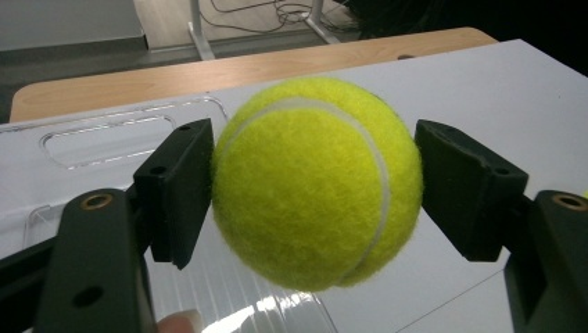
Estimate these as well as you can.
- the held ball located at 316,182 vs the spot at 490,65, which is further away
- the spot at 490,65
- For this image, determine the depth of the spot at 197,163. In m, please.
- 0.093 meters
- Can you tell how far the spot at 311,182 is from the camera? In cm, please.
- 8.0 centimeters
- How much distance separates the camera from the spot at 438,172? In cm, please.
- 9.5 centimeters
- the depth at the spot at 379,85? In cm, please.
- 40.8 centimeters
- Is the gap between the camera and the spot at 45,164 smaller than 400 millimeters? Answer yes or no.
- yes
